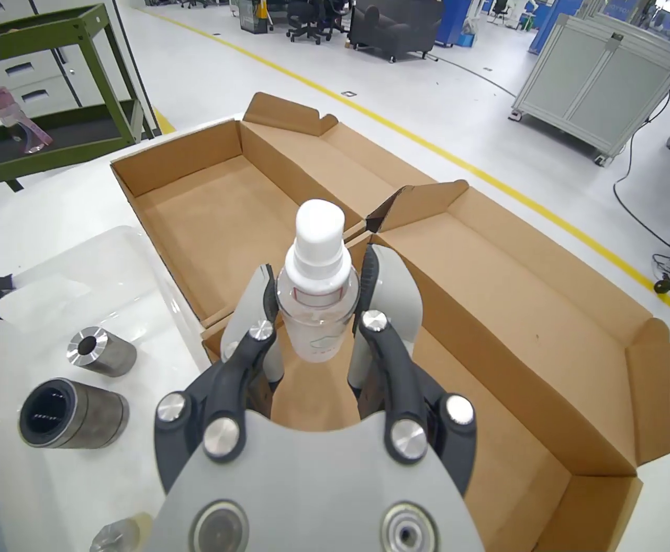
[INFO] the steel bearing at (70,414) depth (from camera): 17.3 centimeters
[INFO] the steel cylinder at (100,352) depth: 21.9 centimeters
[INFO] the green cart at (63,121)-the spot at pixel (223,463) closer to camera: The spot at pixel (223,463)
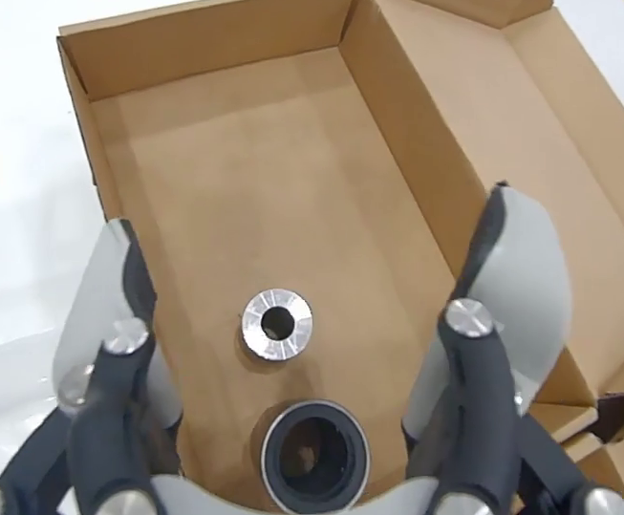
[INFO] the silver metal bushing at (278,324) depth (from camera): 27.1 centimeters
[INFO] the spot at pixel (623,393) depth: 23.7 centimeters
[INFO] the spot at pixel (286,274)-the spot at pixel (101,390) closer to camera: The spot at pixel (101,390)
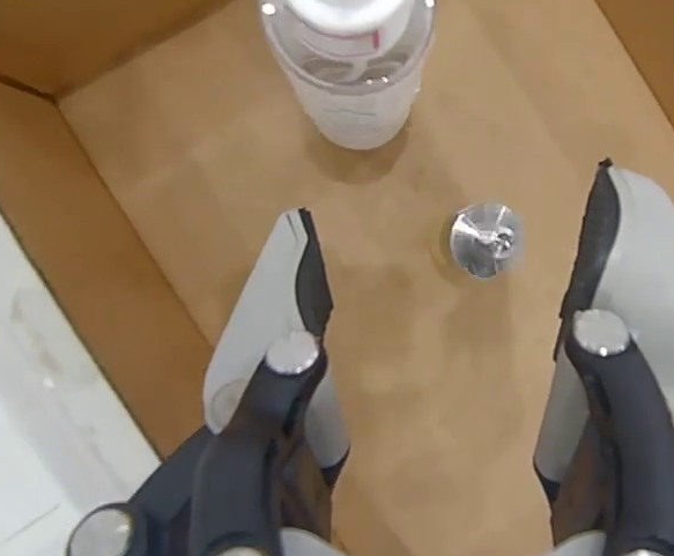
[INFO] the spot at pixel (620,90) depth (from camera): 20.0 centimeters
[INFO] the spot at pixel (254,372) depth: 9.4 centimeters
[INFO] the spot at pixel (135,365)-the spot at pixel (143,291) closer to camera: The spot at pixel (135,365)
